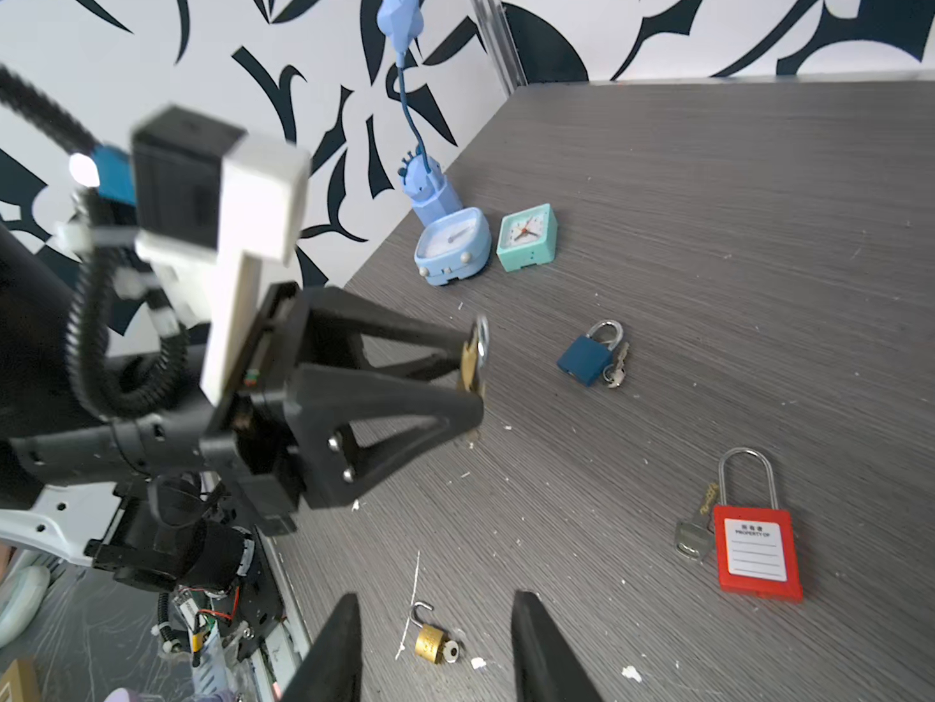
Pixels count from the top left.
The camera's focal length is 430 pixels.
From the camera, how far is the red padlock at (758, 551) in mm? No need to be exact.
251 mm
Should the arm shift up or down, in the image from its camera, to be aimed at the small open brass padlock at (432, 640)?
down
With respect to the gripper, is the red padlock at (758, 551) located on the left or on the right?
right
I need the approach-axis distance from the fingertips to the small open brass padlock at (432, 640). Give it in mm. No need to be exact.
145 mm
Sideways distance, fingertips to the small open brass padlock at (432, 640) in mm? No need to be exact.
left: 3 mm
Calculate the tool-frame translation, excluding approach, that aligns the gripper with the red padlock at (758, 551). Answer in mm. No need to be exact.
right: 190 mm, then down: 115 mm
